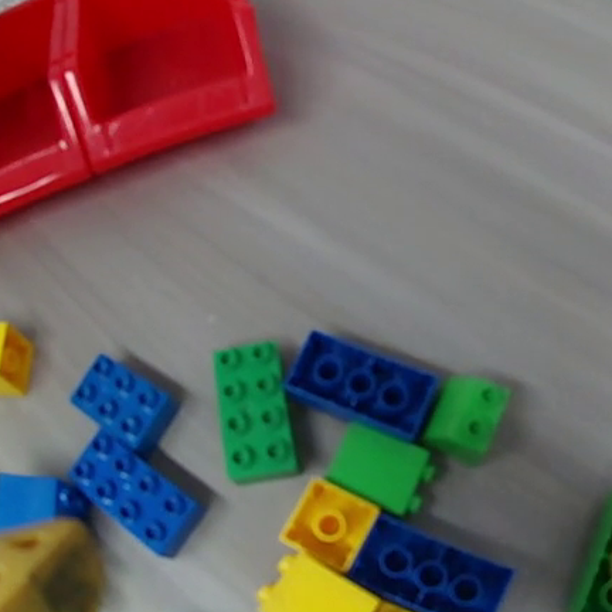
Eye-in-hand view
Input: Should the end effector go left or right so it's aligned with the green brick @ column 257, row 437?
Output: Hmm, left.
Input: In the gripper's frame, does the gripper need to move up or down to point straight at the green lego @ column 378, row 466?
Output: For pointing at the green lego @ column 378, row 466, the required vertical shift in the end effector's frame is down.
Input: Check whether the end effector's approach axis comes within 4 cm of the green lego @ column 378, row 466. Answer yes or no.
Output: No
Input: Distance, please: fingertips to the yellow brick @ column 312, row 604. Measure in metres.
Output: My estimate: 0.144 m.
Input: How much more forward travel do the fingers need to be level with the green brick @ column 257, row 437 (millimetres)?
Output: I'd say 137 mm.
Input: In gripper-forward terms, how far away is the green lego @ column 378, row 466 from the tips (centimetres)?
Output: 12.6 cm from the fingertips.
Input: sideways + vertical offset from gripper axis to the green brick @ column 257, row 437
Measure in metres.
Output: Go 0.051 m to the left and 0.099 m down.
